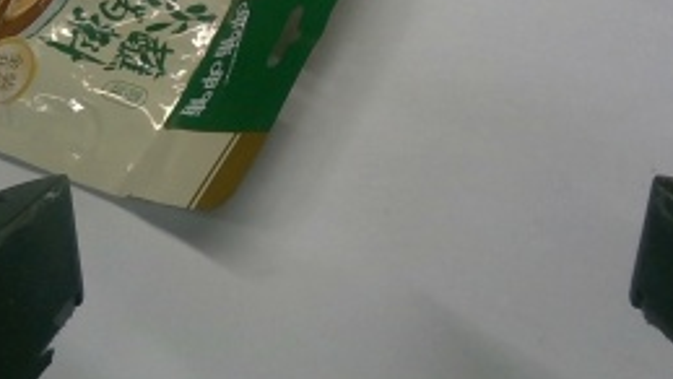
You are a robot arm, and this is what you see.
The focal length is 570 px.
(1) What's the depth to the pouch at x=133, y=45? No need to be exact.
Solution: About 20 cm from the camera.
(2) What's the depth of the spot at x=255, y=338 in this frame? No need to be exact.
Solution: I'd estimate 15 cm.
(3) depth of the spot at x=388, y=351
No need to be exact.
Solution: It's about 14 cm away.
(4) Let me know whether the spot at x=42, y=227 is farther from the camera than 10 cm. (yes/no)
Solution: No
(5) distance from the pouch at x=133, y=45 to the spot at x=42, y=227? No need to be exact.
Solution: Roughly 14 cm in a straight line.
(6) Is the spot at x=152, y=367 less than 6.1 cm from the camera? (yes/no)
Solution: No
